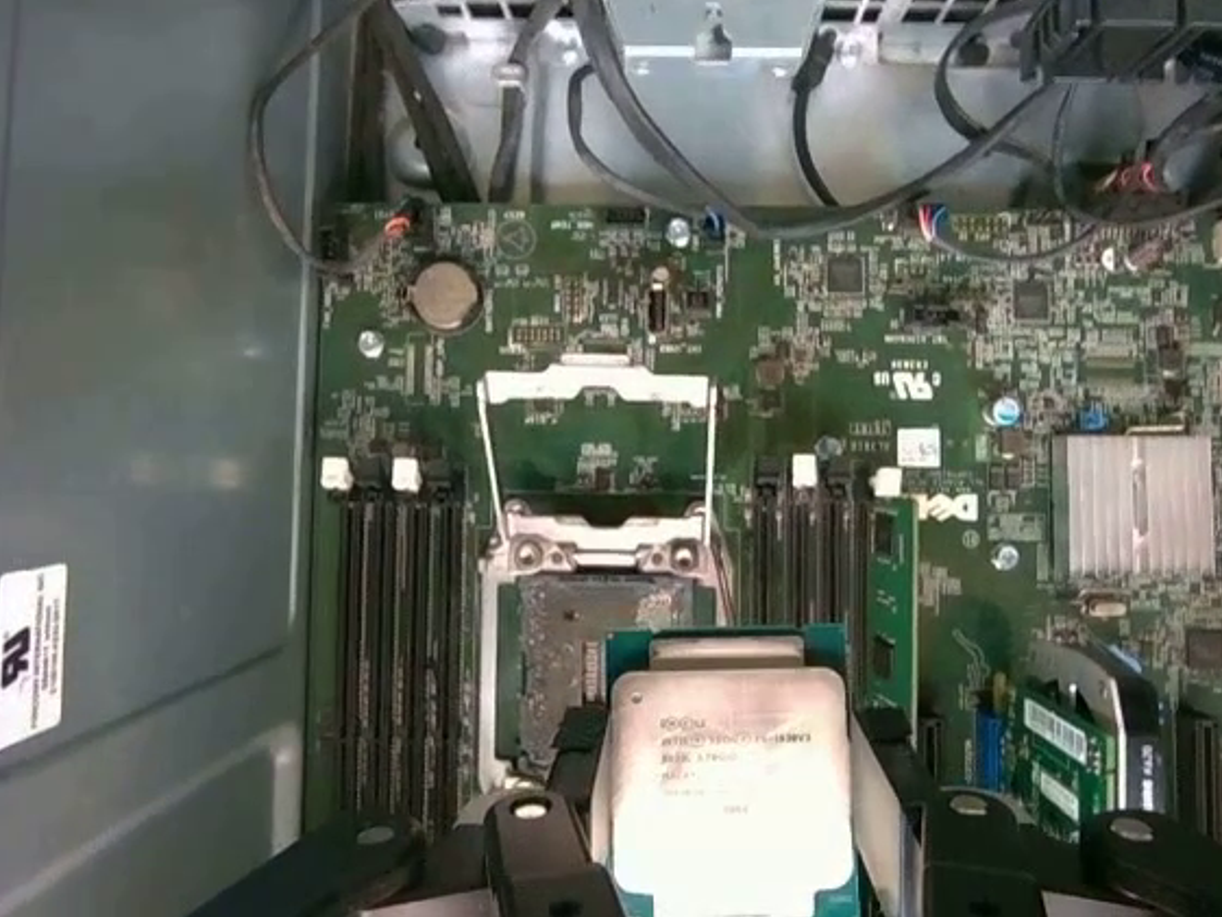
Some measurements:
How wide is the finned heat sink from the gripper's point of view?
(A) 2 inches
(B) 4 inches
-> (A) 2 inches
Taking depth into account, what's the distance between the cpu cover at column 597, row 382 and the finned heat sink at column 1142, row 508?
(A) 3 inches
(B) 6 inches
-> (B) 6 inches
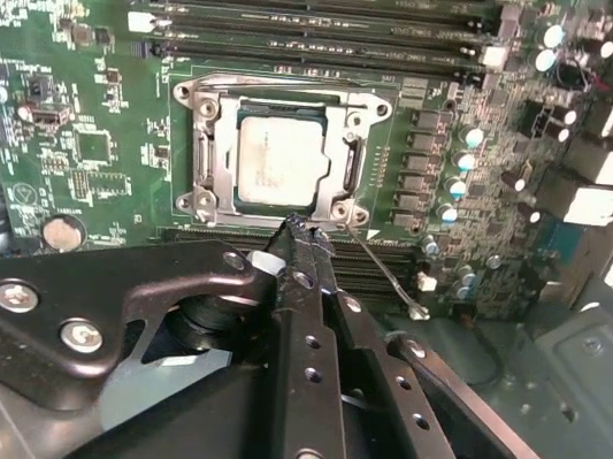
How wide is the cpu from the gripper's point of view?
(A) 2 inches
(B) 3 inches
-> (A) 2 inches
